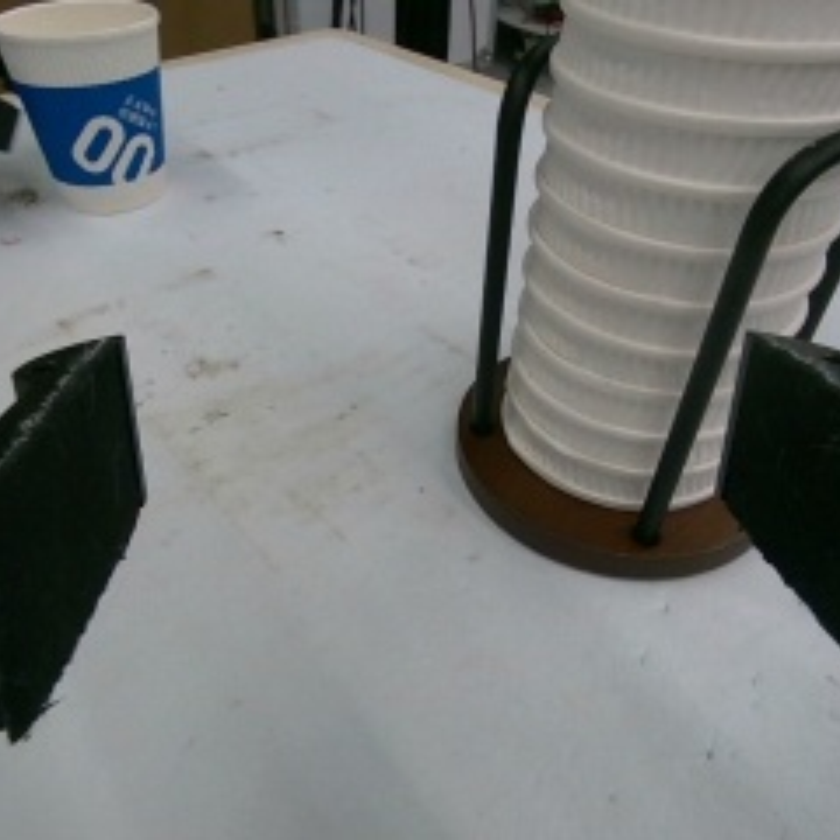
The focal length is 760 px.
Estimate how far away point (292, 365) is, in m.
0.30
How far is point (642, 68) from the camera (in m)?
0.16
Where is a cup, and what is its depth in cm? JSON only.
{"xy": [78, 47], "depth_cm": 35.3}
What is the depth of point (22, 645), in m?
0.07
